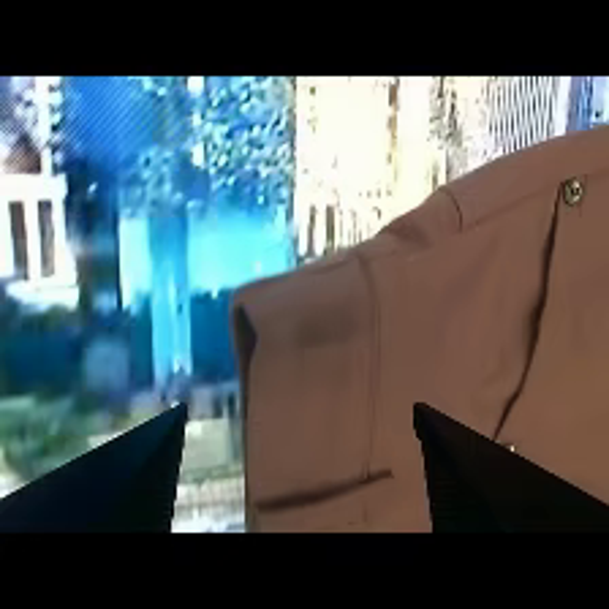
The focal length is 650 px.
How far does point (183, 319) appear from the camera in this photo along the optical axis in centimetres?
21.4

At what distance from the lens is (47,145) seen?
190mm

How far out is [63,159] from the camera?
0.192 meters

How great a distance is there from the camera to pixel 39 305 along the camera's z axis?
198 mm

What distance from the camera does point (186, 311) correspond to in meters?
0.213

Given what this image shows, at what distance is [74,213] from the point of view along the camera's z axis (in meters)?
0.196

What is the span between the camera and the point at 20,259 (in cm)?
19.3

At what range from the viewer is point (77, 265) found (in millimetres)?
199

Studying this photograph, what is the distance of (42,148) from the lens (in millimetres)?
190
